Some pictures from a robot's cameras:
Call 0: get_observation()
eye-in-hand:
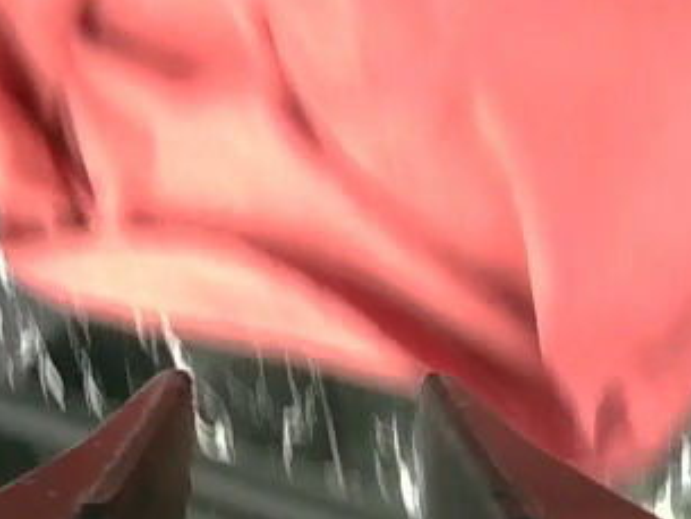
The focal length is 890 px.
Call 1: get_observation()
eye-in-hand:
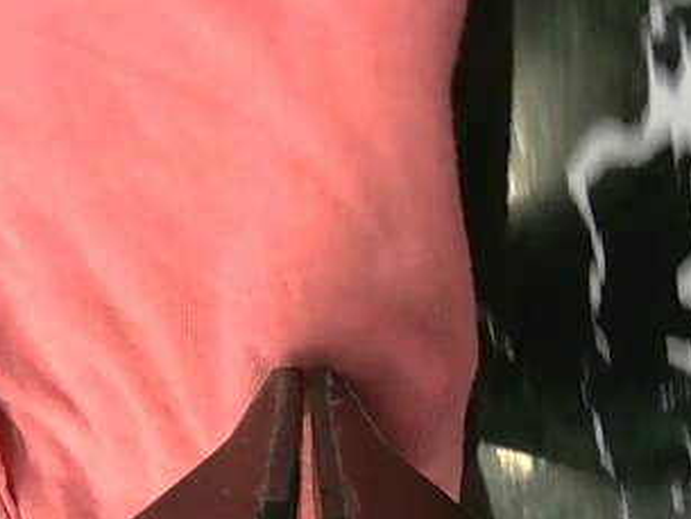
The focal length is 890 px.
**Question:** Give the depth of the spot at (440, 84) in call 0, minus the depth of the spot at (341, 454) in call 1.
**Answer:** 13.7 cm

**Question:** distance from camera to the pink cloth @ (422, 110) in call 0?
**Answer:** about 24.8 cm

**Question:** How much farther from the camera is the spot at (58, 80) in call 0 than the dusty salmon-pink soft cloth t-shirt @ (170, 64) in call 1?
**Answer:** 20.2 cm

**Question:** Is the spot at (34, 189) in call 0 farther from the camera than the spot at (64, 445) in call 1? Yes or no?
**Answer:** yes

